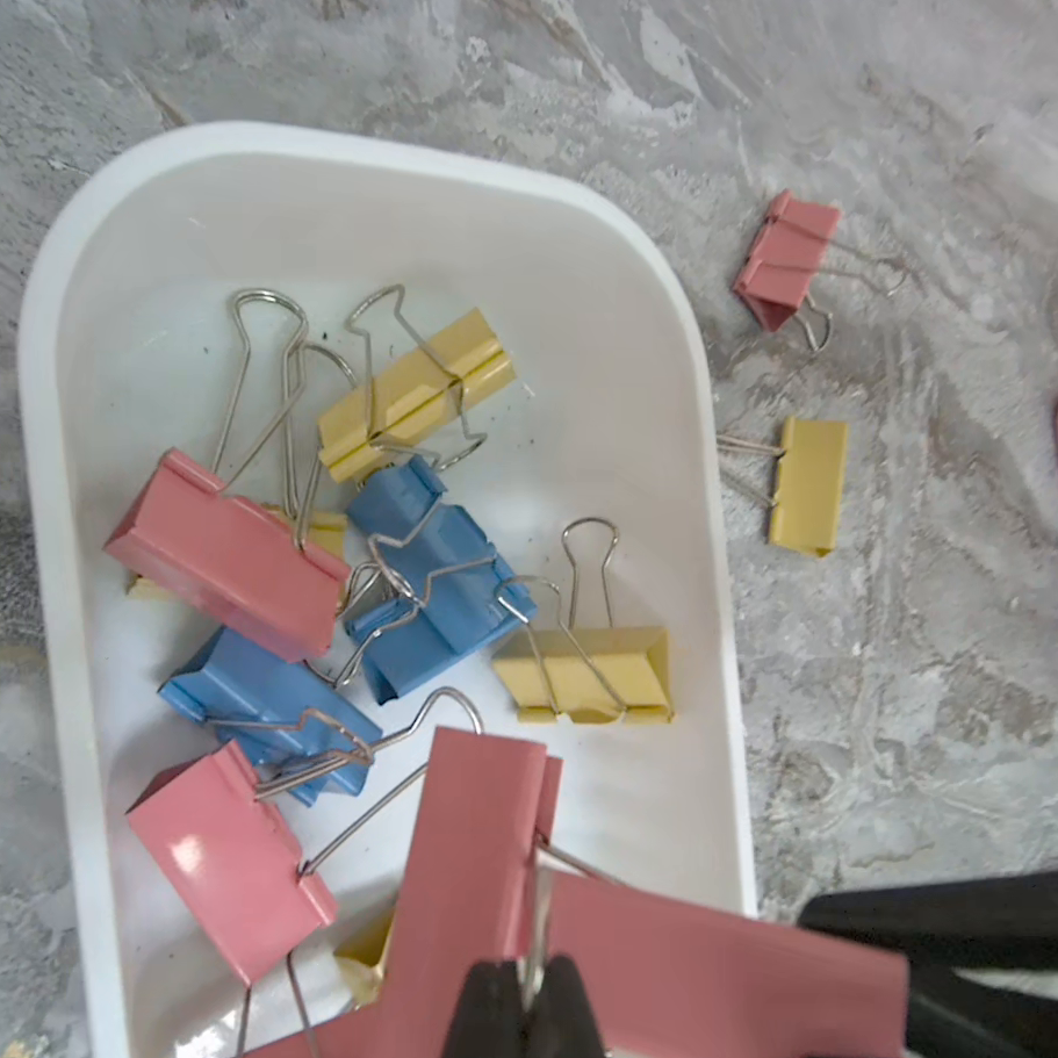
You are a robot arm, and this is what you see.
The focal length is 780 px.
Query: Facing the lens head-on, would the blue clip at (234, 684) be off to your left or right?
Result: right
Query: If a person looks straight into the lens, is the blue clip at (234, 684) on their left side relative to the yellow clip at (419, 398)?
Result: no
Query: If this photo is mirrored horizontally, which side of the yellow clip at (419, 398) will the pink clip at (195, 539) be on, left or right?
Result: right
